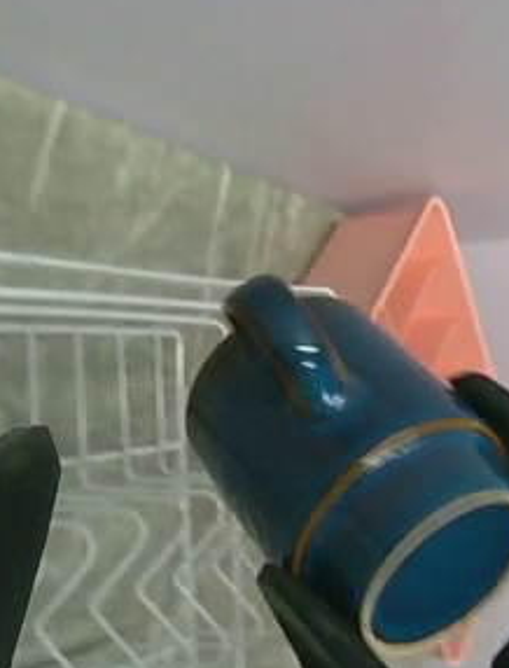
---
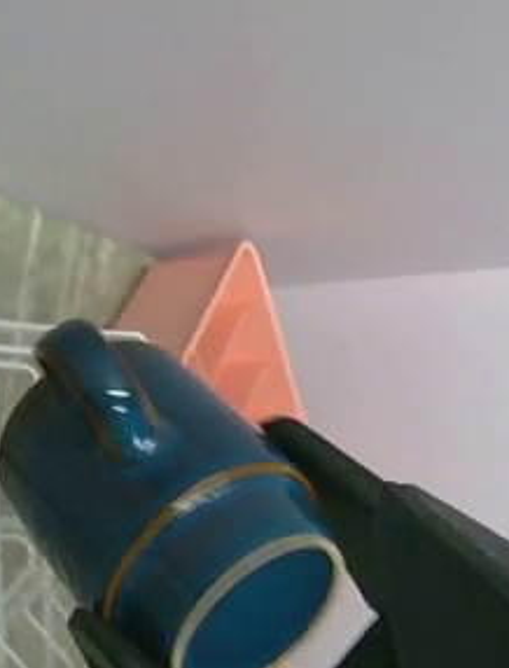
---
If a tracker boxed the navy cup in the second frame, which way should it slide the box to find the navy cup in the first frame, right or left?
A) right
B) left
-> A
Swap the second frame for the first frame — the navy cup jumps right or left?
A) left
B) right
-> B
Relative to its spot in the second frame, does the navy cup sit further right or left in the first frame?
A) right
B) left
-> A
